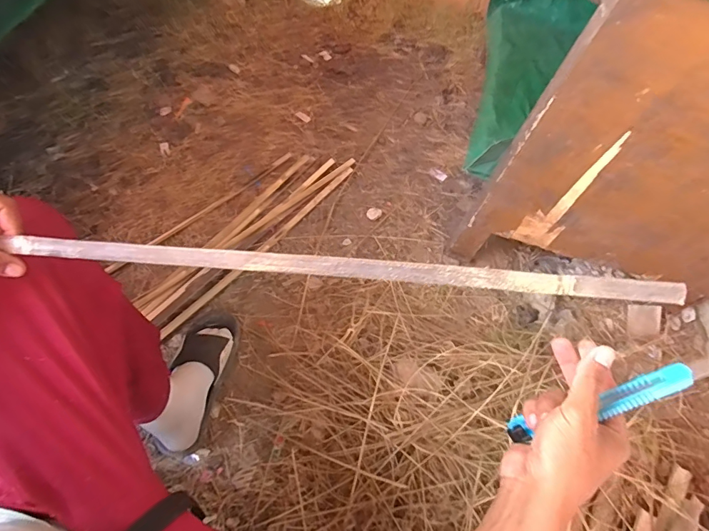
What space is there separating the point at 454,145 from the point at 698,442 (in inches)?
31.77

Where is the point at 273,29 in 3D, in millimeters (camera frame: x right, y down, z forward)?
(-252, -734, 1349)

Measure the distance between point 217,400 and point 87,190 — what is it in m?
0.61

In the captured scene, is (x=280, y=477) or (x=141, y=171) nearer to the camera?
(x=280, y=477)

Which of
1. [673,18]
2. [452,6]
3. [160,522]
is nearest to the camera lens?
[160,522]

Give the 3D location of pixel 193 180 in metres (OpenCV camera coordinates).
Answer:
(-0.397, -0.210, 1.064)

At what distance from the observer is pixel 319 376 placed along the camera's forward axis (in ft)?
2.73

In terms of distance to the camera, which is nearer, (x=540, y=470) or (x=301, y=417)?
(x=540, y=470)

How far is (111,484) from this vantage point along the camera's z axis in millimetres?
418

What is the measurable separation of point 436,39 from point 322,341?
40.59 inches

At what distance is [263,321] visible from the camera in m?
0.90

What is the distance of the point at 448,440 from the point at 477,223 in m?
0.40

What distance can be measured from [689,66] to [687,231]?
31.0 cm

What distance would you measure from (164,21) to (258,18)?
291mm

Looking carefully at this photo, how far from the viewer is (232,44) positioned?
50.94 inches

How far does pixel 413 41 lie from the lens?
1338mm

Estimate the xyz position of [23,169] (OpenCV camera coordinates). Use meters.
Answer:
(-0.801, -0.232, 1.033)

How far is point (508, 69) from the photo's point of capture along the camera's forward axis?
3.441ft

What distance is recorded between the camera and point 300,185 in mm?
1071

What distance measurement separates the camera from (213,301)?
0.92 metres

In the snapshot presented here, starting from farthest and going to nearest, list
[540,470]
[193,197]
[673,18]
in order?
[193,197] → [673,18] → [540,470]

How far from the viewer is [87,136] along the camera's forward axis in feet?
3.54

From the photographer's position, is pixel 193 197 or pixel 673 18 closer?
pixel 673 18
